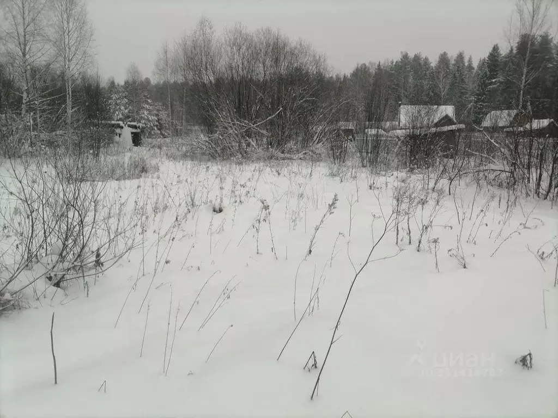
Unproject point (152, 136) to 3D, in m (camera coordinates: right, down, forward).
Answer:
(-15.52, -8.88, 35.12)

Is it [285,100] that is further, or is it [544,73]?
[285,100]

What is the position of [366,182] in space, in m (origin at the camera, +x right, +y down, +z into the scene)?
(2.25, -0.69, 7.34)

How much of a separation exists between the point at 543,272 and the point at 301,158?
11.0m

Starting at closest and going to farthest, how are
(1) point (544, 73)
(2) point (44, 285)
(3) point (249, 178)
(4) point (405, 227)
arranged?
(2) point (44, 285) → (4) point (405, 227) → (3) point (249, 178) → (1) point (544, 73)

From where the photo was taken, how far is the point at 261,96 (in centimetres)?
1412

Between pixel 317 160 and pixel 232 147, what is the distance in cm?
409

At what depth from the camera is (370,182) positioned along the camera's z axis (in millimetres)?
7145

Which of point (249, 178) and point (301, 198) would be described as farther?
point (249, 178)

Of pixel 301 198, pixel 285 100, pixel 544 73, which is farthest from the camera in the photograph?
pixel 285 100

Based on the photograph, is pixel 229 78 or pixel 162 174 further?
pixel 229 78

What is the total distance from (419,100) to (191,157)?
10507 millimetres

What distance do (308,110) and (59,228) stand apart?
13.4 m

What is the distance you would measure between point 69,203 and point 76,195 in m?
0.40

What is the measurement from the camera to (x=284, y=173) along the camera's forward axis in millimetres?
8547

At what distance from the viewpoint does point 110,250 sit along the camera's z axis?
3.04 meters

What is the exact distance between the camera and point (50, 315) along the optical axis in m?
1.99

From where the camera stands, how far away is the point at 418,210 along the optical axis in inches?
192

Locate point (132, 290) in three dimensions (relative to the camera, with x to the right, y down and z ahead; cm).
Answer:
(-124, 69, 241)

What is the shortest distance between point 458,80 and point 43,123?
41222 millimetres

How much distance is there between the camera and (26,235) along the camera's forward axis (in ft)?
8.80

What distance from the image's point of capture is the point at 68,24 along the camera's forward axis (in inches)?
491

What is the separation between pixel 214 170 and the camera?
9.30m
